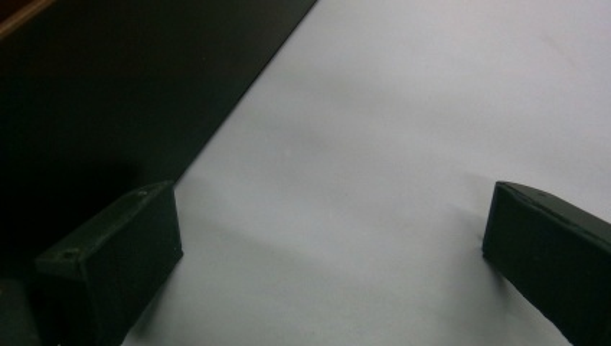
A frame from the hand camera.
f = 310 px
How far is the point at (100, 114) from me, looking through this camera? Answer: 7.0 centimetres.
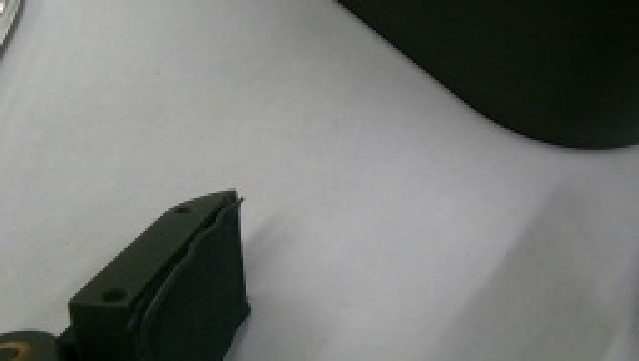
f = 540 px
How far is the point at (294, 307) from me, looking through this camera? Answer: 10.6 centimetres.
